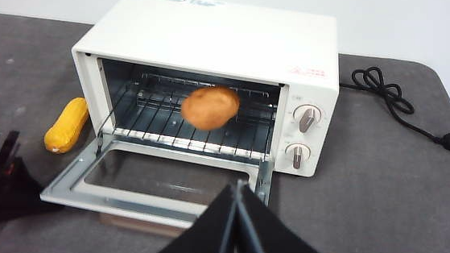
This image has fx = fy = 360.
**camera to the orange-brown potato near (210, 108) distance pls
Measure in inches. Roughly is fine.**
Maybe 20 inches.

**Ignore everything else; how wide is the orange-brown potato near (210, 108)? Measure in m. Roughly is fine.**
0.09 meters

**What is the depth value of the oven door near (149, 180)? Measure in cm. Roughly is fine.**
It's about 58 centimeters away.

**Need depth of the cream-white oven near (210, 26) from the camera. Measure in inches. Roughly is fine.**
22 inches.

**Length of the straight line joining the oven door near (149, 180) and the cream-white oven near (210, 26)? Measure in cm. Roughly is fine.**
Around 26 centimeters.

